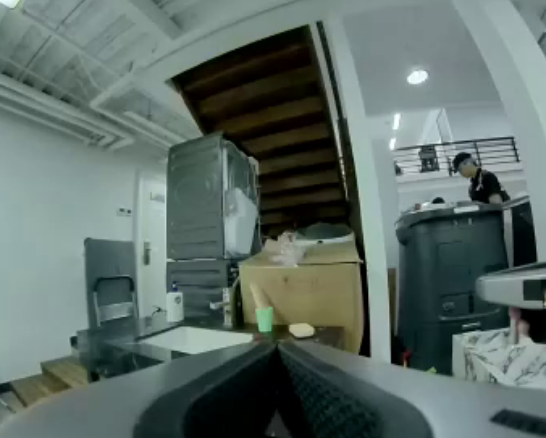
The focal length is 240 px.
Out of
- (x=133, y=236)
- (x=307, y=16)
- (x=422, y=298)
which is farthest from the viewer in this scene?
(x=133, y=236)

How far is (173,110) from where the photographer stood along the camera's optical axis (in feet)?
7.400

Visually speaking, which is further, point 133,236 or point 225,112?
point 133,236

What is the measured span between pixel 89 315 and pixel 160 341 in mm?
1897

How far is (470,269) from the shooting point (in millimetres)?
1011

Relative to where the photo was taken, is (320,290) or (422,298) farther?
(422,298)

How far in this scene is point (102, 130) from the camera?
2.220 m

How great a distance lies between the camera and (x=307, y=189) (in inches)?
111.92

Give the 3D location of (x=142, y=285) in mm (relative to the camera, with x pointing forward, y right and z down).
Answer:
(2919, -1699, 870)

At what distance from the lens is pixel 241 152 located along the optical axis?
5.839 feet

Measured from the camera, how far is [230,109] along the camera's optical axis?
216.0 centimetres

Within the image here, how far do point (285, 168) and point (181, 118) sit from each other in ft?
4.414

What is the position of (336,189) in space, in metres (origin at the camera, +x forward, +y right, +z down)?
(2.739, 0.732, -0.334)

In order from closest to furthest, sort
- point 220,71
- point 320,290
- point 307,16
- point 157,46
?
point 320,290
point 307,16
point 157,46
point 220,71

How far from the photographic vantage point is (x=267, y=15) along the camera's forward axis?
4.353 feet

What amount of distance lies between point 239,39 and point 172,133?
5.044 feet

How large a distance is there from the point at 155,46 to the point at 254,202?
1562mm

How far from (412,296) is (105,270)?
2.780 metres

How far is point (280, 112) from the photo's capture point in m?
2.138

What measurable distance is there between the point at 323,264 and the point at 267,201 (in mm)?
2089

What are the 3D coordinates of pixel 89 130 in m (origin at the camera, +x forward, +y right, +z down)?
(2.159, -1.952, -0.948)

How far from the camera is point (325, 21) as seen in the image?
4.460 feet

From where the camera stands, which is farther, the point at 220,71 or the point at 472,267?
the point at 220,71
